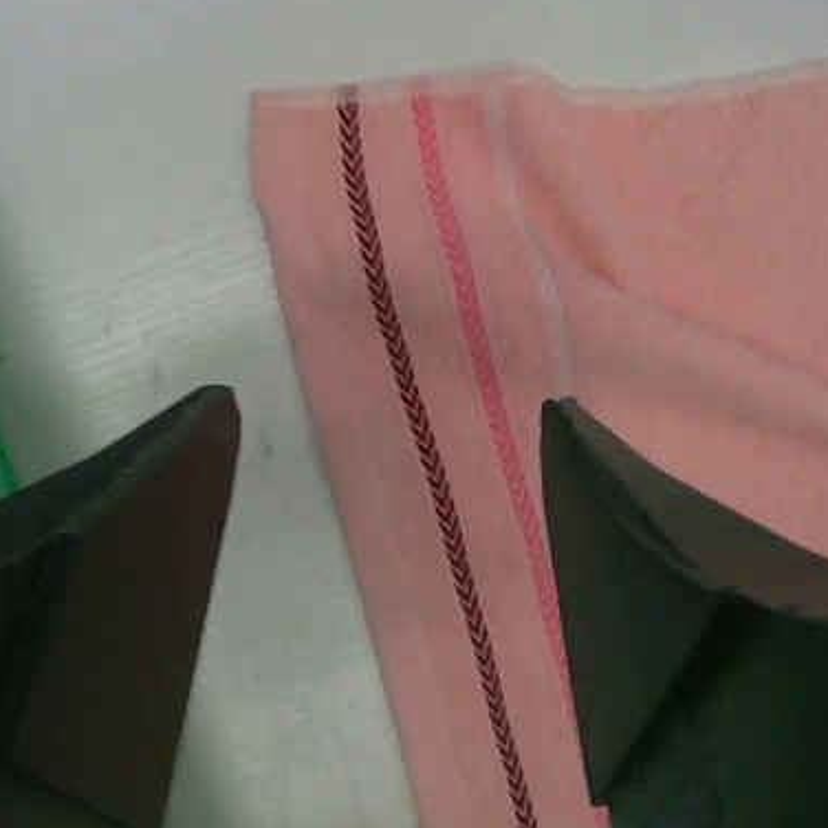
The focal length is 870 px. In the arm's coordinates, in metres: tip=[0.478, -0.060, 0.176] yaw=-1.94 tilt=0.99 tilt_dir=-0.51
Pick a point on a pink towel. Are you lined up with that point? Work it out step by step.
Pink towel: at (826, 282)
Spot straight below the gripper: (313, 400)
Gap right in the picture ≈ 0.205 m
Gap up in the picture ≈ 0.048 m
Picture right, in the arm's axes = (cos(yaw), sin(yaw)) = (cos(-1.94), sin(-1.94)) = (-0.361, -0.933)
Picture up, in the arm's axes = (-sin(yaw), cos(yaw)) = (0.933, -0.361)
Move = gap right · picture right + gap up · picture up = 0.205 · (-0.361, -0.933) + 0.048 · (0.933, -0.361) = (-0.029, -0.209) m
Goal = tip + move = (0.478, -0.060) + (-0.029, -0.209) = (0.449, -0.269) m
Distance to move = √((-0.029)² + (-0.209)²) = 0.211 m
Lined up (within 0.02 m)? 0.211 ≥ 0.02, so no
